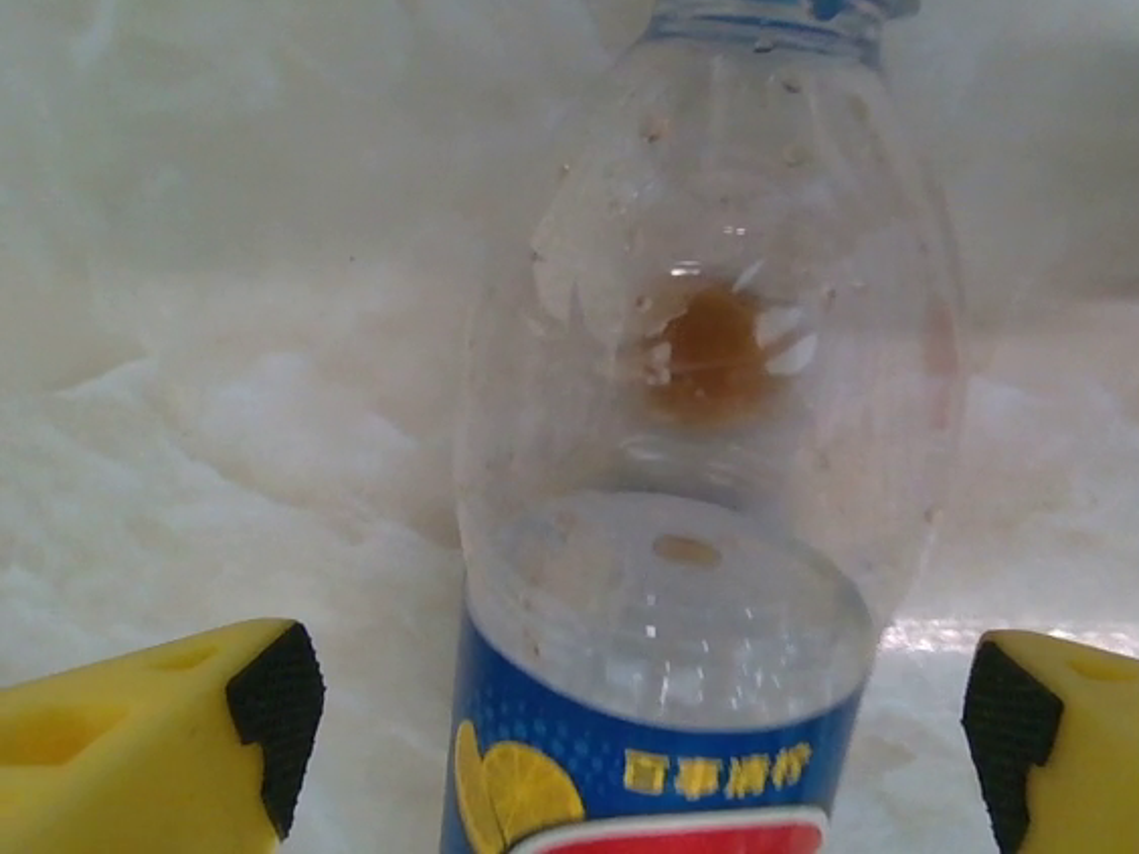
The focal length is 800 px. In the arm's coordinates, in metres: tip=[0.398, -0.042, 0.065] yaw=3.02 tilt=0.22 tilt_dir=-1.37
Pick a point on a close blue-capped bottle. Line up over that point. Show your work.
Close blue-capped bottle: at (676, 701)
Going straight down, the gripper lands at: (640, 665)
Gap right in the picture ≈ 0.004 m
Gap up in the picture ≈ -0.001 m
Picture right, in the arm's axes = (cos(yaw), sin(yaw)) = (cos(3.02), sin(3.02)) = (-0.993, 0.121)
Picture up, in the arm's axes = (-sin(yaw), cos(yaw)) = (-0.121, -0.993)
Move = gap right · picture right + gap up · picture up = 0.004 · (-0.993, 0.121) + (-0.001) · (-0.121, -0.993) = (-0.004, 0.001) m
Target = tip + move = (0.398, -0.042) + (-0.004, 0.001) = (0.394, -0.041) m
Distance to move = √((-0.004)² + 0.001²) = 0.004 m
Lined up to begin with (within 0.02 m)? 0.004 < 0.02, so yes
